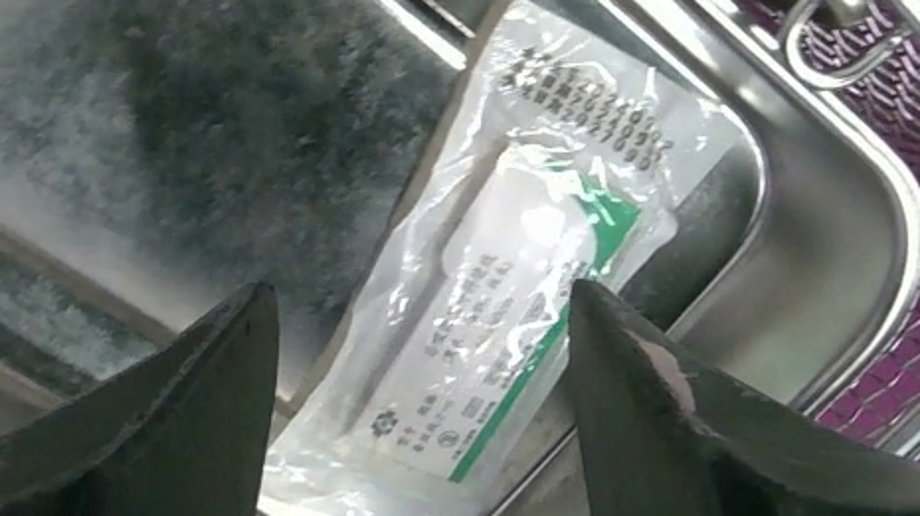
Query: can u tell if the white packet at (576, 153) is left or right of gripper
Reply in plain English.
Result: The white packet at (576, 153) lies to the gripper's right.
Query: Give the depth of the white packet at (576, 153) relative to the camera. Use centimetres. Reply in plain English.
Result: The photo places the white packet at (576, 153) at a depth of 18.8 cm.
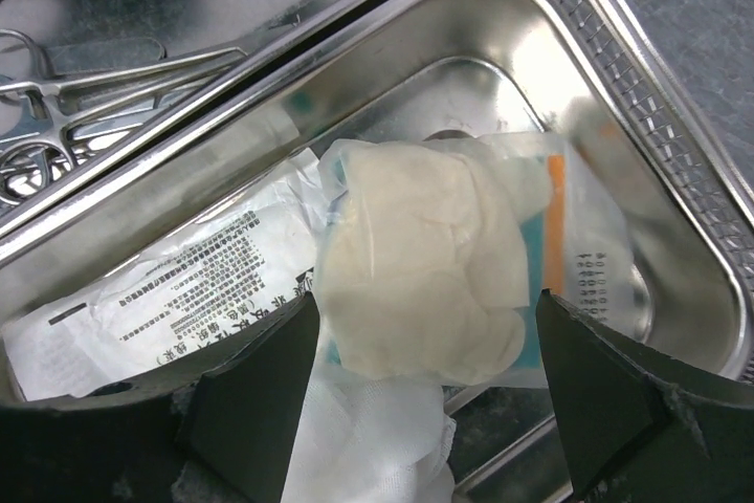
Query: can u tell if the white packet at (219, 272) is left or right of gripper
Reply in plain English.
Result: The white packet at (219, 272) lies to the gripper's left.
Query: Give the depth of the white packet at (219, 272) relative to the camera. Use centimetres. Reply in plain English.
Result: The photo places the white packet at (219, 272) at a depth of 16.5 cm.
